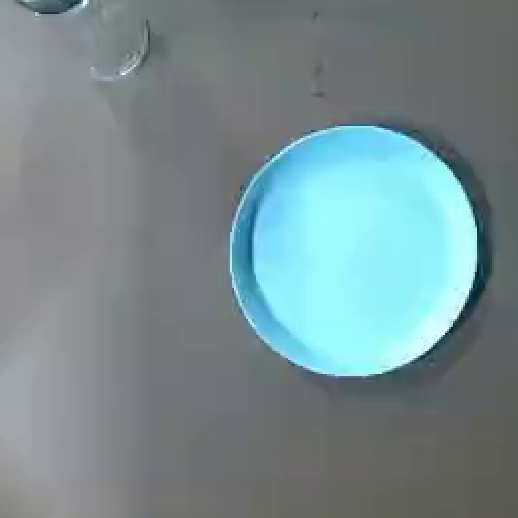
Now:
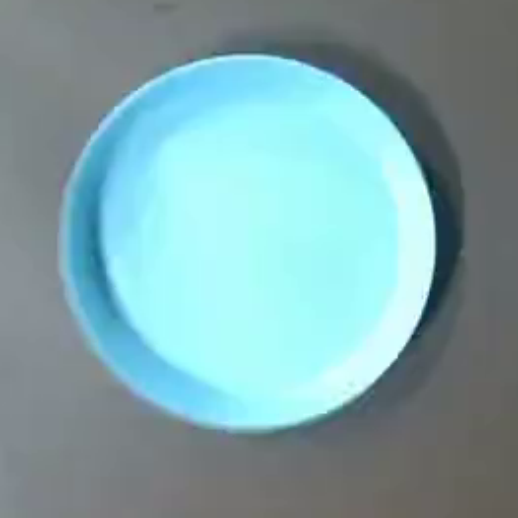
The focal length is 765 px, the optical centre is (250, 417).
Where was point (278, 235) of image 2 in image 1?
[371, 245]
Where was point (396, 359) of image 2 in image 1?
[443, 337]
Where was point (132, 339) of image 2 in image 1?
[260, 306]
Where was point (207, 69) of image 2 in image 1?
[340, 133]
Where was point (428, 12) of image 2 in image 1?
[483, 118]
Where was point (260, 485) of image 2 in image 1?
[332, 428]
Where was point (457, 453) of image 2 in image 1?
[476, 419]
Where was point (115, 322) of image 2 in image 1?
[252, 290]
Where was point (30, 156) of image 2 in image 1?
[215, 172]
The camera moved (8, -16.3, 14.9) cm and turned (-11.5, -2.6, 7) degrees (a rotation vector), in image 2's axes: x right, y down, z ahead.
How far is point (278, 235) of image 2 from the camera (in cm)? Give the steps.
Match in image 1: (371, 245)
Lens distortion: small
With the camera's turn undone = (371, 245) rotated by (11.5, 2.6, -7) degrees = (383, 55)
Parallax in y = 55 − 235 = -180 px
Pixels from centre = 55 − 417 = -362 px
Depth = (focal length × move down − pixels from centre × move ahead) / parallax = (765 × (-16.3) − (-362) × 14.9) / (-180) = (-12469.5 − (-5393.8)) / (-180) = -7075.7 / (-180) = 39.3 cm
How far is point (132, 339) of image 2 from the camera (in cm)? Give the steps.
Match in image 1: (260, 306)
Lens distortion: small
With the camera's turn undone = (260, 306) rotated by (11.5, 2.6, -7) degrees = (272, 140)
Parallax in y = 140 − 339 = -199 px
Pixels from centre = 140 − 417 = -277 px
Depth = (focal length × move down − pixels from centre × move ahead) / parallax = (765 × (-16.3) − (-277) × 14.9) / (-199) = (-12469.5 − (-4127.3)) / (-199) = -8342.2 / (-199) = 41.9 cm
